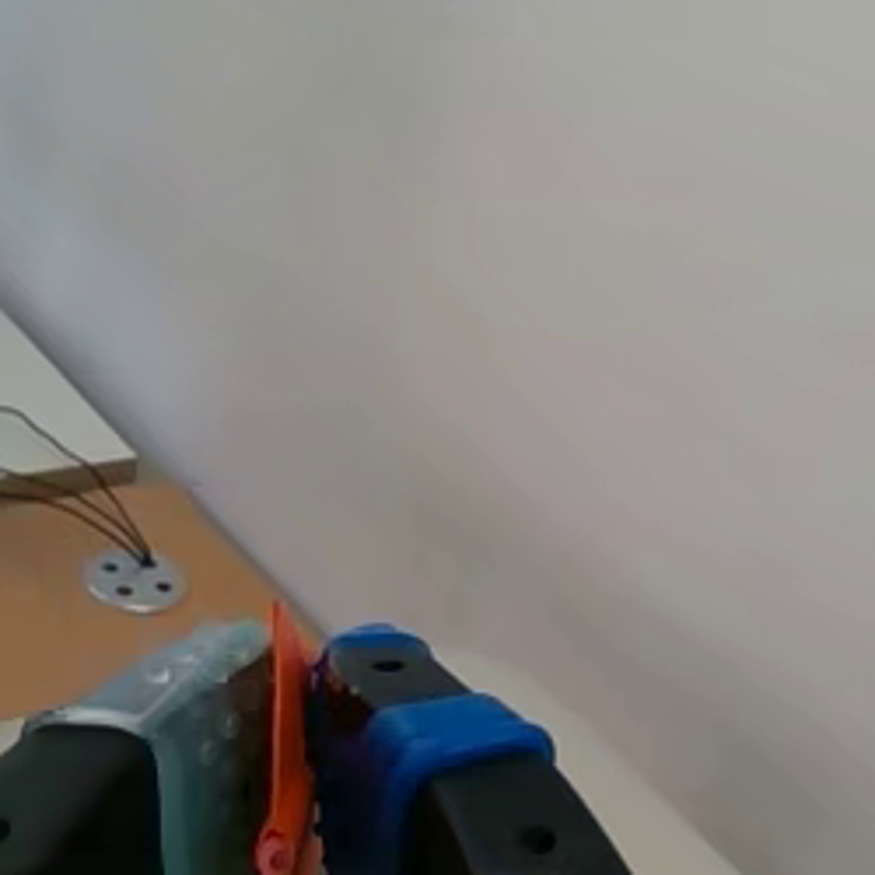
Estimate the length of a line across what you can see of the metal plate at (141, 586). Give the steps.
Real span ≈ 7.4 cm
Opposite edges: (84, 578), (185, 588)
Span in the image = sqrt((185 - 84)^2 + (588 - 578)^2) = 101 px
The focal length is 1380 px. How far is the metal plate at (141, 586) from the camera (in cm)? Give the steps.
Depth = focal length * real span / span in the image = 1380 * 7.4 / 101 = 101.1 cm
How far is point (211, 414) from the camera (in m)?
1.075
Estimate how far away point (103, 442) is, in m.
1.138
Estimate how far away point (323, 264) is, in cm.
92.7
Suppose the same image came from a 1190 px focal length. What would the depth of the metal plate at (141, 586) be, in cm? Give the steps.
Depth = focal length * real span / span in the image = 1190 * 7.4 / 101 = 87.2 cm
